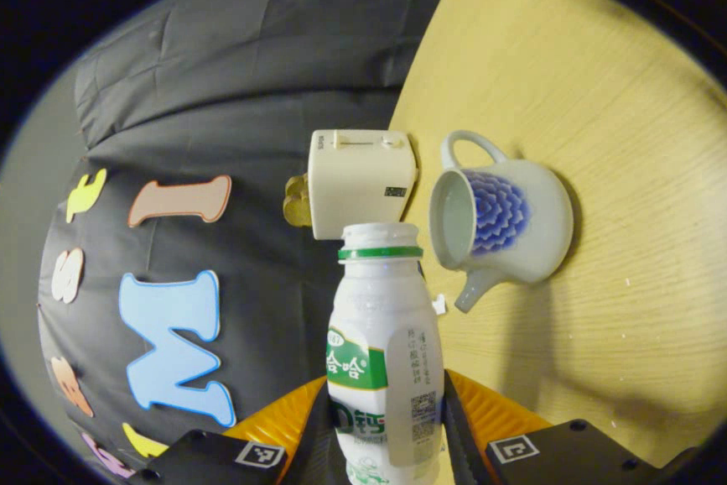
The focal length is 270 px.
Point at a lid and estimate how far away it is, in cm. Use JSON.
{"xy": [370, 238], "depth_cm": 11.0}
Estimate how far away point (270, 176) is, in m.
0.637
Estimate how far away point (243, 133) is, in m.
0.658
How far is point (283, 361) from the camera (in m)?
0.479
